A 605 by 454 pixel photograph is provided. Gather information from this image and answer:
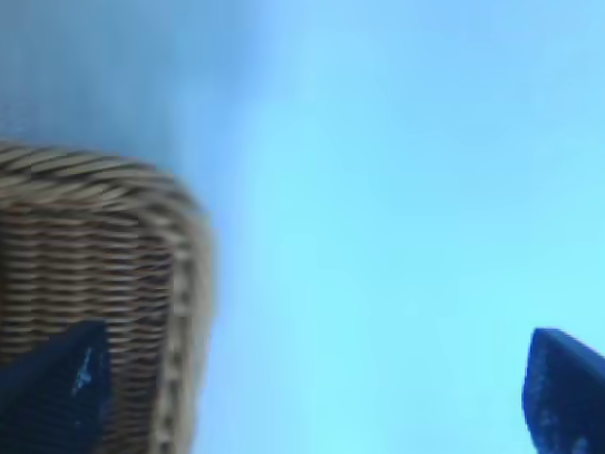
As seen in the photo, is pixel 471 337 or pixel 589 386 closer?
pixel 589 386

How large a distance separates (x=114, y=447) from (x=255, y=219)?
134 millimetres

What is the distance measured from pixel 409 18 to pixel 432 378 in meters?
0.177

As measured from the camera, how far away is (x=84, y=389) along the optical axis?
10.9cm

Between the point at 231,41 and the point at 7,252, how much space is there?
0.470 ft

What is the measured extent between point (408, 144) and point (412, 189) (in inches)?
0.85

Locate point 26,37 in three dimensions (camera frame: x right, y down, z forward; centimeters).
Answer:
(-12.5, -8.6, 26.3)

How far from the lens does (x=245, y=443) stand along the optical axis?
0.297 meters

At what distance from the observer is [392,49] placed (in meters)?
0.265

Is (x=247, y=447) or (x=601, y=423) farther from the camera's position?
(x=247, y=447)

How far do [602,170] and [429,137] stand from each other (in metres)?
0.086

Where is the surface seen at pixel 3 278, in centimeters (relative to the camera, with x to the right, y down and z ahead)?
(-14.0, 2.4, 27.5)

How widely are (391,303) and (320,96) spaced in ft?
0.352

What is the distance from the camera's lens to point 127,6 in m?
0.261

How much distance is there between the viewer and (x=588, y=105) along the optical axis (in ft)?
0.883

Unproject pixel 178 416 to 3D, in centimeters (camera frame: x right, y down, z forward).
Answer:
(-5.9, 9.1, 27.9)

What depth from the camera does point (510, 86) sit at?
0.268m

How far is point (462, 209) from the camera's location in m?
0.275

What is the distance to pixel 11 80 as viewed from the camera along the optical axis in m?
0.266

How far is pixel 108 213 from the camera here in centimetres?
26.9

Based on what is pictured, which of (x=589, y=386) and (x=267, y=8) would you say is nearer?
(x=589, y=386)
